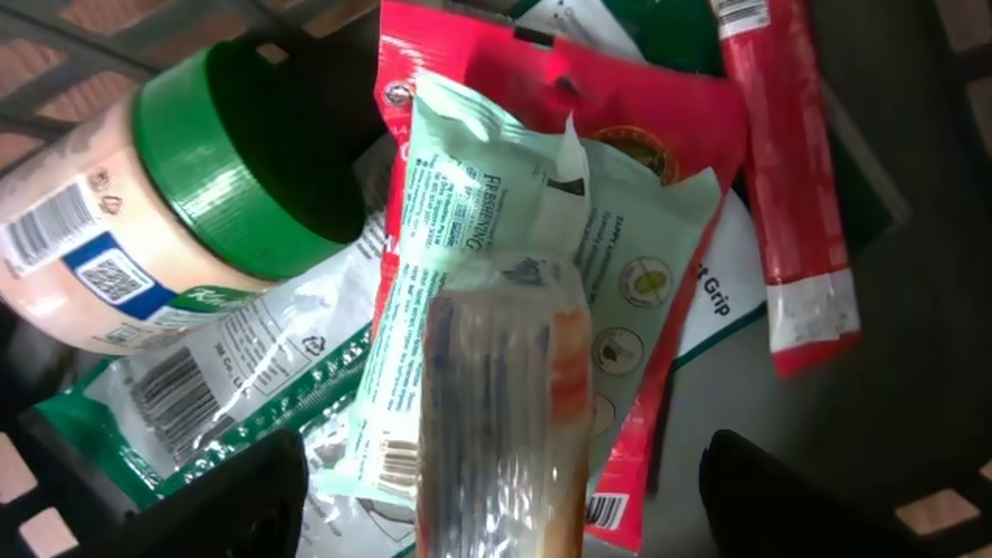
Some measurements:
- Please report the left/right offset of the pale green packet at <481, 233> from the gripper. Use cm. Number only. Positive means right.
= -0.4
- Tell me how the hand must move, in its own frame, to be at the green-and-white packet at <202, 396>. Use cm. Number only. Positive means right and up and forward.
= (-11.2, -5.1, 8.0)
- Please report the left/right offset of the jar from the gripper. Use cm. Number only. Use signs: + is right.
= -9.7
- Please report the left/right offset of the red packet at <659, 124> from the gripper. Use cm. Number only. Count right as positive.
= 4.9
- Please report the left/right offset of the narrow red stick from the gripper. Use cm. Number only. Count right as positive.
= 9.4
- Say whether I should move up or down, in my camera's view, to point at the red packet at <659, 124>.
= up
